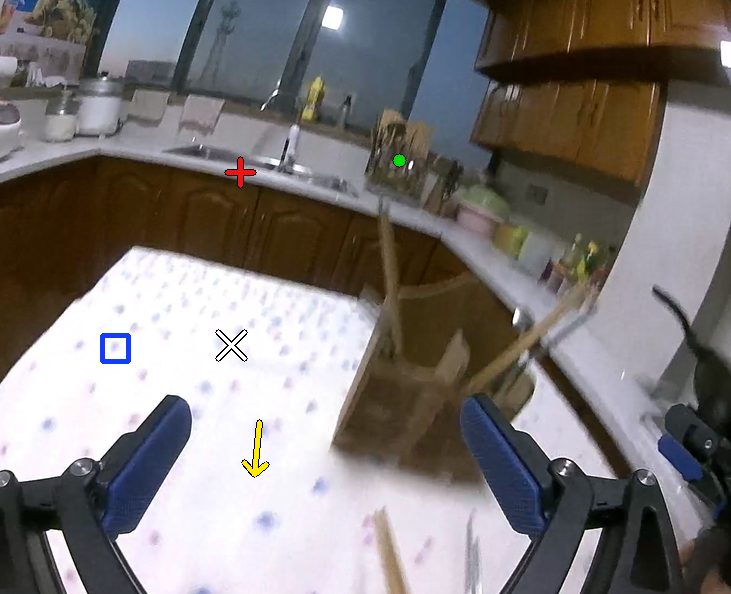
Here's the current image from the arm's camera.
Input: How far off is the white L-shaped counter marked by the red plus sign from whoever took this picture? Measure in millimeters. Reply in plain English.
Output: I'd estimate 1086 millimetres.
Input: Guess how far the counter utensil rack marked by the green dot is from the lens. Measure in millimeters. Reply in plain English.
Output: It's about 1490 millimetres away.
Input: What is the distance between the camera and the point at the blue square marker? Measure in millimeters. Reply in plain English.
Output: About 280 millimetres from the camera.
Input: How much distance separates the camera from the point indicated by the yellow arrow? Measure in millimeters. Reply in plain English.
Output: Somewhere near 239 millimetres.
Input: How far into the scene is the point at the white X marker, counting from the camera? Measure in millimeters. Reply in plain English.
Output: Maybe 370 millimetres.
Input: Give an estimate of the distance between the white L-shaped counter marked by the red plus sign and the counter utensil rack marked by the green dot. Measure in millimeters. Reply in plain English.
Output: That's roughly 751 millimetres.
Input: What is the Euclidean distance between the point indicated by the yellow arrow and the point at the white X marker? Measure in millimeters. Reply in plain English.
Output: approx 173 millimetres
